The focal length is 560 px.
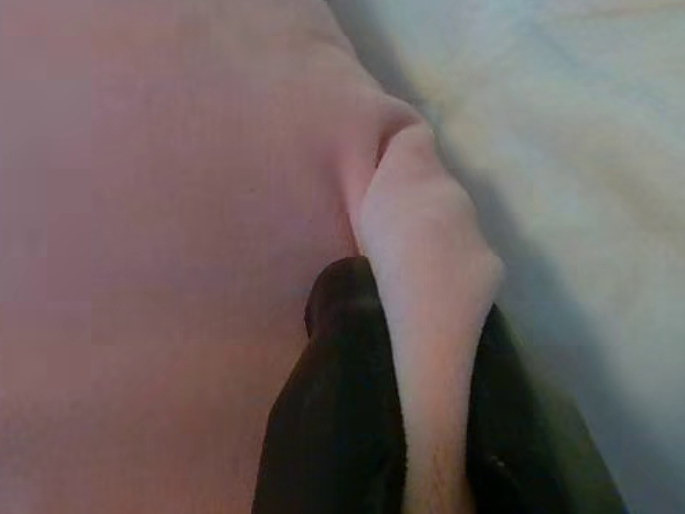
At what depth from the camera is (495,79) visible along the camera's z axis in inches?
5.53

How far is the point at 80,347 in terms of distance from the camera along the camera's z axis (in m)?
0.09

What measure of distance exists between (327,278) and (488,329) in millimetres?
25

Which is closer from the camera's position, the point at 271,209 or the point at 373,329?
the point at 373,329

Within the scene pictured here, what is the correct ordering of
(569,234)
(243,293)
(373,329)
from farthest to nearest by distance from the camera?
(569,234) → (243,293) → (373,329)

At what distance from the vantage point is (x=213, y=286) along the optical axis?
0.10 meters

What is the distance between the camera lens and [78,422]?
0.273ft

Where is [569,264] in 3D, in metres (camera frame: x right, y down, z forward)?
(0.049, 0.002, 0.120)

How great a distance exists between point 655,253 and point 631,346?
0.064 feet

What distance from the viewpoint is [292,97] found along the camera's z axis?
0.361 feet

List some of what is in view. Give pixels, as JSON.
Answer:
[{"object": "white quilted mattress", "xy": [634, 111]}]

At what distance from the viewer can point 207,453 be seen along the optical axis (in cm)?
8.2

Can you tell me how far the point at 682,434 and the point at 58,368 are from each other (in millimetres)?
106

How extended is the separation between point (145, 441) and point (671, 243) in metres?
0.10

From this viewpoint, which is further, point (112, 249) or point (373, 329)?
point (112, 249)

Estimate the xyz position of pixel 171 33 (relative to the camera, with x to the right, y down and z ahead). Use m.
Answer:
(-0.036, -0.046, 0.116)

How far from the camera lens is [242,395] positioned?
0.286 ft

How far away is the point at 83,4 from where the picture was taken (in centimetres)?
11.7
